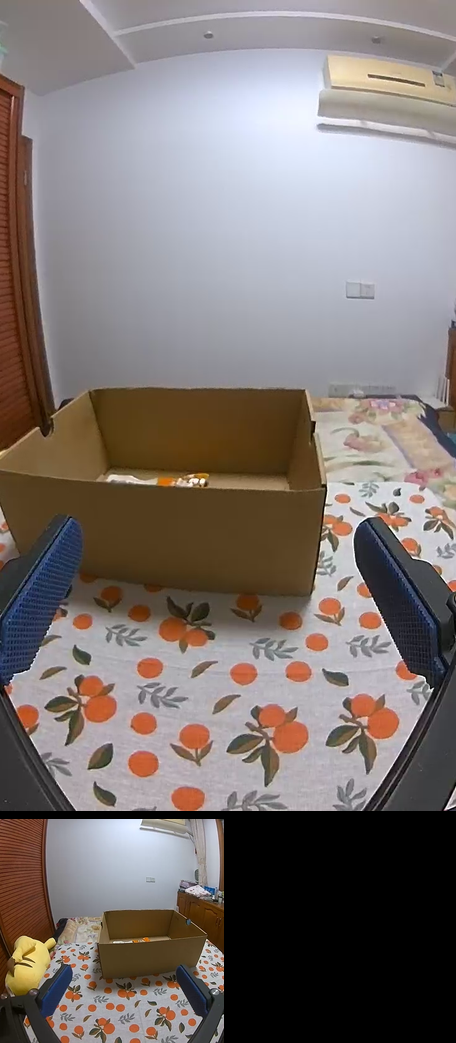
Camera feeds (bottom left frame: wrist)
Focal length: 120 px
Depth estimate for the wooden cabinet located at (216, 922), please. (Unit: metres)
That's 1.178 metres.

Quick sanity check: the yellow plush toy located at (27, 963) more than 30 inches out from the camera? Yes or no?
No

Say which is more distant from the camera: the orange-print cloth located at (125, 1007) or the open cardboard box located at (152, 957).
That would be the open cardboard box.

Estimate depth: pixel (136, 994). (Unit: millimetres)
It's roughly 282 millimetres from the lens.

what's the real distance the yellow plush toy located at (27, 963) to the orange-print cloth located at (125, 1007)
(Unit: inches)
~19.3 inches

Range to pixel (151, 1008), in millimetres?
About 237 millimetres.

